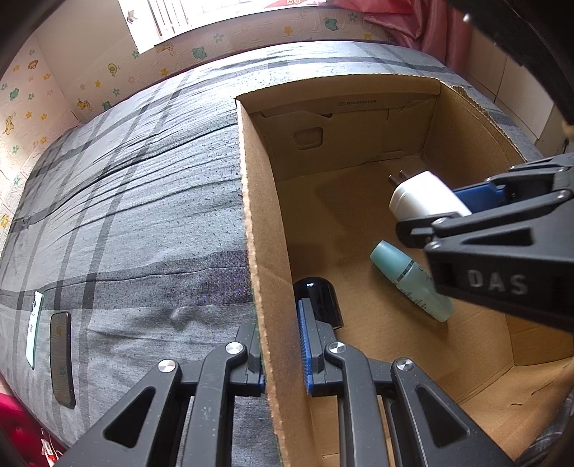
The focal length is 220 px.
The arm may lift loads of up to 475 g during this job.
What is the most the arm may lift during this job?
The arm may lift up to 475 g.

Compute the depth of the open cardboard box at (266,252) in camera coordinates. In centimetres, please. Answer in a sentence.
The open cardboard box at (266,252) is at a depth of 9.5 cm.

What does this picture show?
It shows black gripper parts at an open cardboard box holding a few small items, set on a grey checked cover.

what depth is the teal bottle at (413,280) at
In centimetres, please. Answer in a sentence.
The estimated depth of the teal bottle at (413,280) from the camera is 14.7 cm.

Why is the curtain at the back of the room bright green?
It isn't green; the curtain is a pinkish red.

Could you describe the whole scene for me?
An open cardboard box sits on a grey checked cover, with a few small items inside it. Black gripper parts reach in from the right and the bottom, near a white and blue item. Behind the cover is a pale wall with a colourful pattern, and a phone-like dark object lies on the left.

